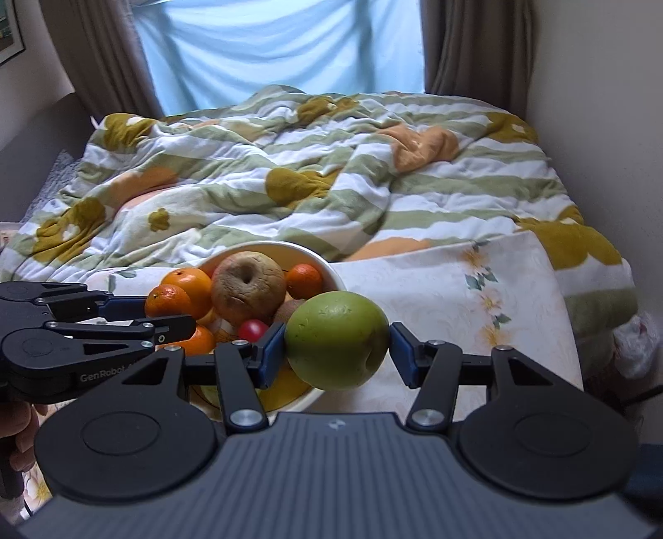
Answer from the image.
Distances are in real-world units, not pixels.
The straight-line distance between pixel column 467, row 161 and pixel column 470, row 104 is 40.0 centimeters.
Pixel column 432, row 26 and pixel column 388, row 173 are 76.0 centimeters apart.
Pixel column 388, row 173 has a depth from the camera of 68.9 centimeters.
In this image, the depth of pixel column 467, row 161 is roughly 71.2 centimeters.
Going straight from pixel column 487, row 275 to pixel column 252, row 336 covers 24.0 centimeters.
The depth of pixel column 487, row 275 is 29.9 centimeters.
